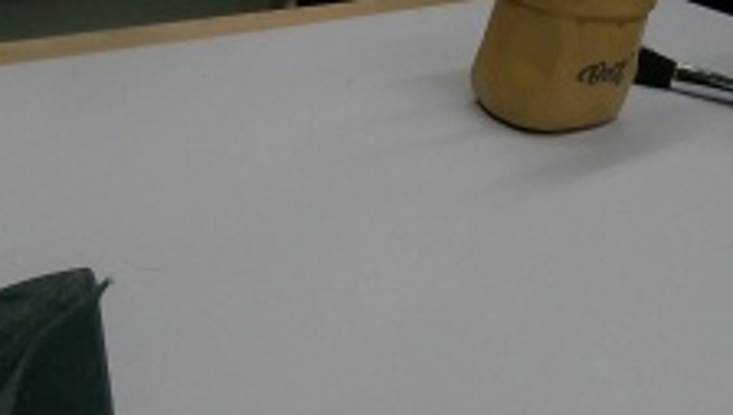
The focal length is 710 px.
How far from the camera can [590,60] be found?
0.343 meters

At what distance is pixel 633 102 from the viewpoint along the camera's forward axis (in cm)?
41.3

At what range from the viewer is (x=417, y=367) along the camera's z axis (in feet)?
0.684

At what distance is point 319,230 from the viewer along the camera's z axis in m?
0.269

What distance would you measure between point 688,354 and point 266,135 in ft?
0.677

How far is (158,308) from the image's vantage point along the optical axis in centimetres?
22.3

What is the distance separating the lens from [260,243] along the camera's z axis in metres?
0.259

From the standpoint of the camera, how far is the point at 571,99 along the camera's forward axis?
1.150ft

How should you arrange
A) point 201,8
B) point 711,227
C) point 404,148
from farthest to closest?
point 201,8, point 404,148, point 711,227

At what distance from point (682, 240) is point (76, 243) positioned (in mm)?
233

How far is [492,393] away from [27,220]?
0.576ft

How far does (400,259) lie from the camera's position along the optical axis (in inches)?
10.15

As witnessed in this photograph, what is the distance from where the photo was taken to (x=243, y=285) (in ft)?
0.775

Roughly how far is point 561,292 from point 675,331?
40mm

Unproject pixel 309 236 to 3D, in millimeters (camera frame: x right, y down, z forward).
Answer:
(-21, 11, 266)

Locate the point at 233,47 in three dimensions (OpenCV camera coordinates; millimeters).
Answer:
(-80, -96, 441)

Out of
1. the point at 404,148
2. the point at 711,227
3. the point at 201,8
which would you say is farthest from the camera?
the point at 201,8

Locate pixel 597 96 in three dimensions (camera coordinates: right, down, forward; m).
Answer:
(0.115, -0.055, 0.356)

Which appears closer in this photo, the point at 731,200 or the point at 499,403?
the point at 499,403

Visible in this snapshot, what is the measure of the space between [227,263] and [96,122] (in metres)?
0.131

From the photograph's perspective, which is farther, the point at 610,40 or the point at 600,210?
the point at 610,40

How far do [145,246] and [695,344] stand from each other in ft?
0.623

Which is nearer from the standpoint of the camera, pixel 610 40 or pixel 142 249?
pixel 142 249
